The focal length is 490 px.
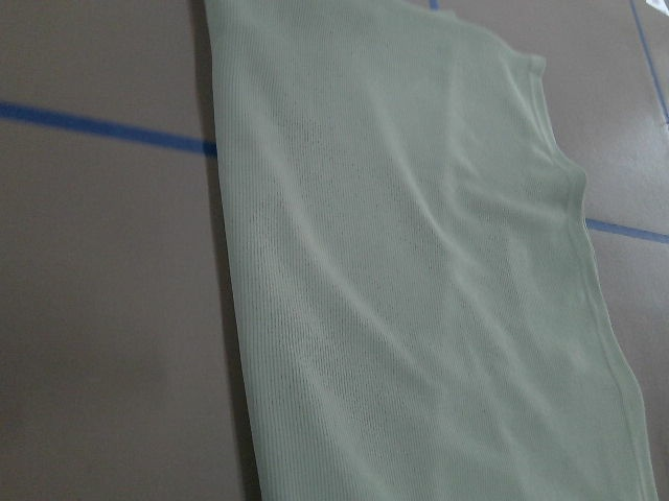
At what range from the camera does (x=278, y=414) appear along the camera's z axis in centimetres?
25.0

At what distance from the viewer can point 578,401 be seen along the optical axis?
375 mm

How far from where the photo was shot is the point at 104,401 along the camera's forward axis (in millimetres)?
217

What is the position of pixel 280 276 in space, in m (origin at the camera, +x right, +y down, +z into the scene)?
(-0.031, 0.013, 0.277)

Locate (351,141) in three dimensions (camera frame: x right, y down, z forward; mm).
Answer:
(11, -77, 335)

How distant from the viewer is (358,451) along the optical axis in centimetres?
26.7

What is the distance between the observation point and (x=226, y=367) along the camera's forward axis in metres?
0.25

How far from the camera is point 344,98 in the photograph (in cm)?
34.7

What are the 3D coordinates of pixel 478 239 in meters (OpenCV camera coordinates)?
(0.109, -0.010, 0.372)

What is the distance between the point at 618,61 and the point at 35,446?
0.71m

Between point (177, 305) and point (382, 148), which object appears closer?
point (177, 305)

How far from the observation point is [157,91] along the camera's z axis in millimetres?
274

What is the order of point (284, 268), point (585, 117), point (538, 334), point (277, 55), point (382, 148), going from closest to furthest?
point (284, 268) → point (277, 55) → point (382, 148) → point (538, 334) → point (585, 117)

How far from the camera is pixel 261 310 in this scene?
0.865ft

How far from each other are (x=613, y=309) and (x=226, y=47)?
39.2 cm

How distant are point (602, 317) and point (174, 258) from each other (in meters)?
0.36

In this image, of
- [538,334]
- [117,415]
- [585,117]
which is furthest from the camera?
[585,117]

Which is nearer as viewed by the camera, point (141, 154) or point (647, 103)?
point (141, 154)

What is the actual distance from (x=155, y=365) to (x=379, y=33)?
30.5 centimetres

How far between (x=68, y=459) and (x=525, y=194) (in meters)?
0.37

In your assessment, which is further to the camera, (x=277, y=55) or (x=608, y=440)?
(x=608, y=440)

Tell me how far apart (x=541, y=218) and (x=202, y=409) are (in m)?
0.32

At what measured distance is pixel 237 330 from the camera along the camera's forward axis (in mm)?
257
